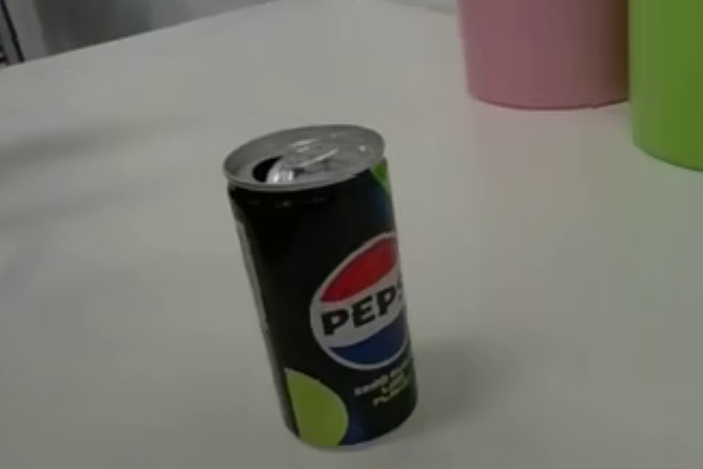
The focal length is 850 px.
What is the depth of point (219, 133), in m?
0.633
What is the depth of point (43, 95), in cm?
79.1
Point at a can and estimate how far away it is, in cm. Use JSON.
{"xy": [318, 230], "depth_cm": 25.4}
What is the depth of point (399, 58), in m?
0.763
